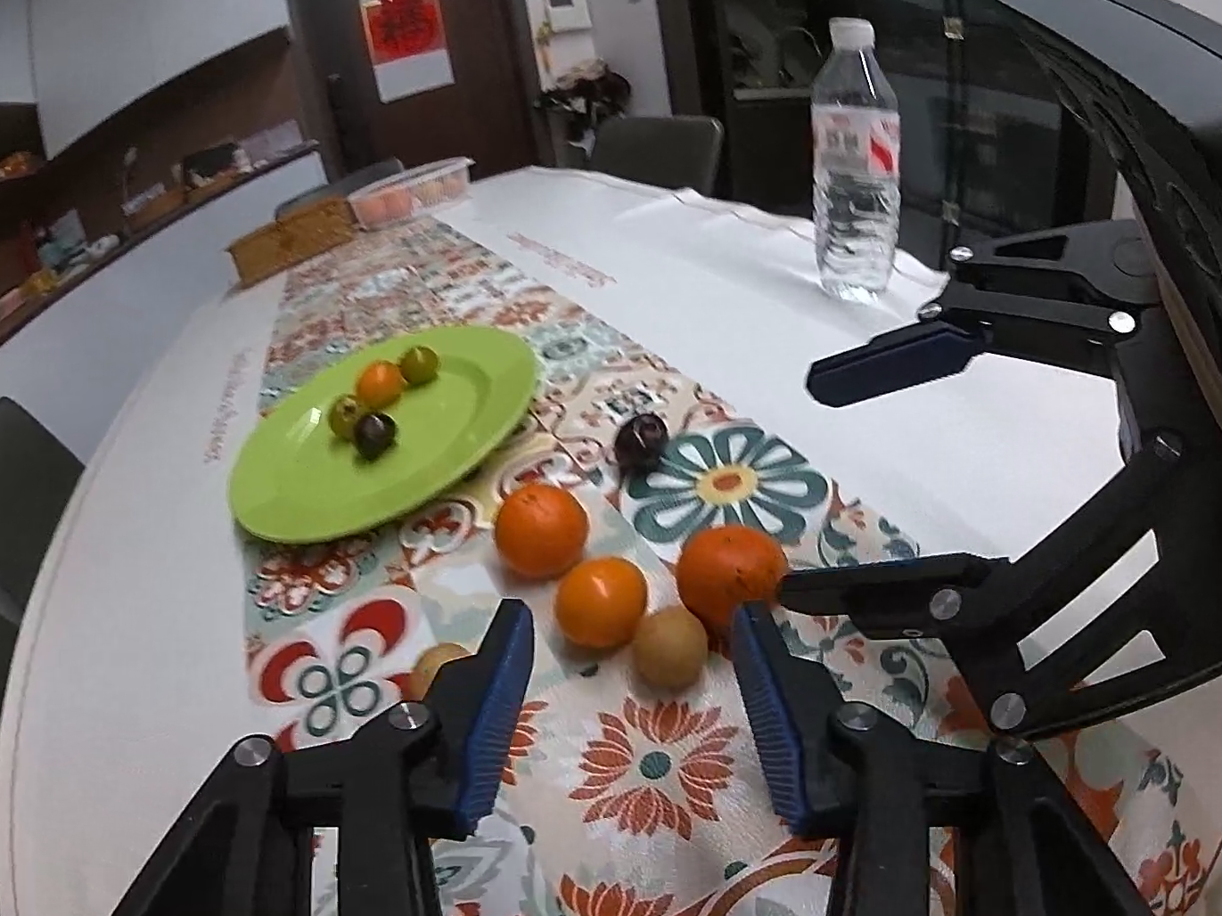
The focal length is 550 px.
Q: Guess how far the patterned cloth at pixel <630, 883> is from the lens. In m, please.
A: 0.131 meters
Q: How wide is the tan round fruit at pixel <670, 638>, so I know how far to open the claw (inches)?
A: 1.0 inches
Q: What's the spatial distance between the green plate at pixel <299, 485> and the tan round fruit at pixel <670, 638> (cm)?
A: 25.4 centimeters
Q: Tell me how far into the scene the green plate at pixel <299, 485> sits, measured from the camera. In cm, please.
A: 29.4 centimeters
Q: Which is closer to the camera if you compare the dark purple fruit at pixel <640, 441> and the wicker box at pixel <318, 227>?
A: the dark purple fruit
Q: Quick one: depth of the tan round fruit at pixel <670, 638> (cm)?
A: 17.4 centimeters
